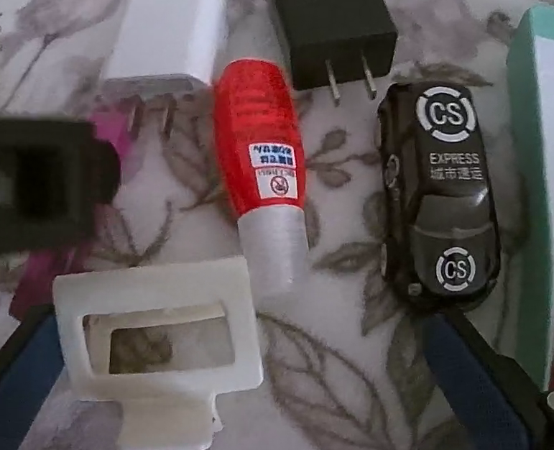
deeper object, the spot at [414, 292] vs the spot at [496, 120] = spot at [496, 120]
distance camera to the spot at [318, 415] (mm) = 117
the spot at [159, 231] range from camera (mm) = 139
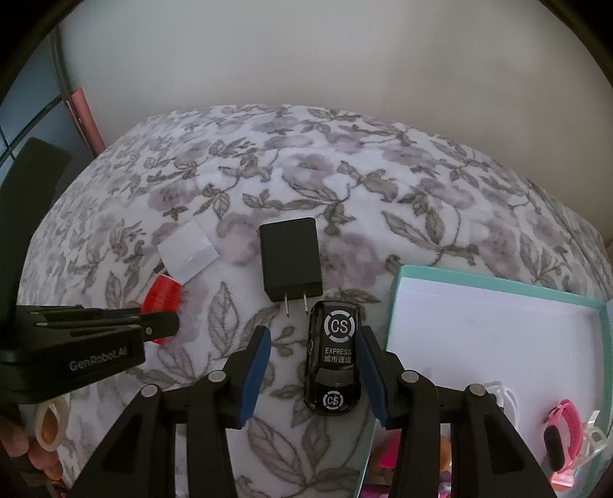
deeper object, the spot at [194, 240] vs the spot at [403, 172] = spot at [403, 172]
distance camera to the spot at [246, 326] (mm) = 157
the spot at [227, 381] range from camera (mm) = 70
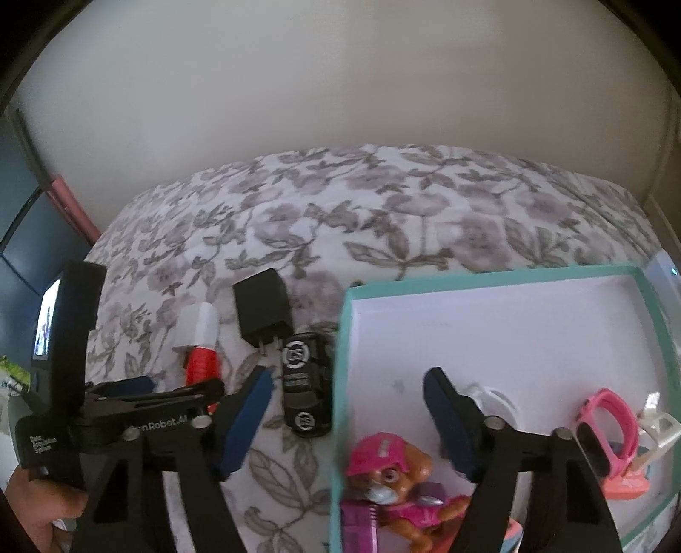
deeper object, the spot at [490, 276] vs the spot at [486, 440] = spot at [490, 276]
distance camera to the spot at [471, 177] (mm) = 266
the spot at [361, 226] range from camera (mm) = 244
